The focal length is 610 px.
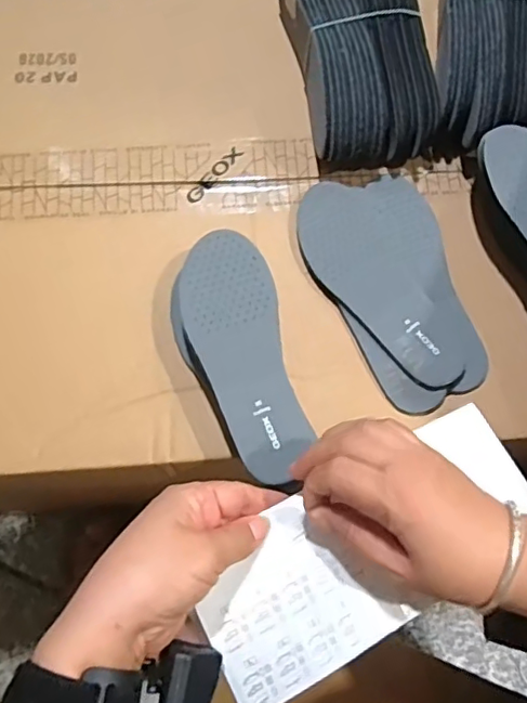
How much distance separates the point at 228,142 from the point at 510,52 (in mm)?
250

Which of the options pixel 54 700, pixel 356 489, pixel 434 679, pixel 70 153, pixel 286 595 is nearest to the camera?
pixel 54 700

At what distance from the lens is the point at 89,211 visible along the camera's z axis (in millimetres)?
520

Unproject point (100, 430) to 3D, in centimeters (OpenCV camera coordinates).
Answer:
(-12.2, 5.9, 47.0)

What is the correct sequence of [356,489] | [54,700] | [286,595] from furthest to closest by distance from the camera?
[286,595] > [356,489] > [54,700]

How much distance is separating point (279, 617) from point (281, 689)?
3.5cm

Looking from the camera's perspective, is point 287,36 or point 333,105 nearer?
point 333,105

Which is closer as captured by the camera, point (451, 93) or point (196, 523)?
point (196, 523)

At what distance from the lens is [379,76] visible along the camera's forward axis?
478 mm

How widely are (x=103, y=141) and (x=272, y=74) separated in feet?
0.55

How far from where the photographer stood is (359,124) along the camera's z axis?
0.48m

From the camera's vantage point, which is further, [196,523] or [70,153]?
[70,153]

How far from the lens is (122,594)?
0.949ft

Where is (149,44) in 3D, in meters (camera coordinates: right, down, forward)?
(-0.106, -0.291, 0.572)

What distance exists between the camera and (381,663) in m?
0.47

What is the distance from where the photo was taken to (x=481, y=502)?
1.057 ft

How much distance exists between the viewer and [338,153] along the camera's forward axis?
0.49 metres

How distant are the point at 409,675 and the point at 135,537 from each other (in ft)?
0.92

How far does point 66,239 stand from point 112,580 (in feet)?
1.03

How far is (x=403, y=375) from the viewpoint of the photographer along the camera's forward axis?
18.25 inches

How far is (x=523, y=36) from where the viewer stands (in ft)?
1.61

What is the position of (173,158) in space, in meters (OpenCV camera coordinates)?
(-0.077, -0.170, 0.532)

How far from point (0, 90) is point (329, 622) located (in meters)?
0.52
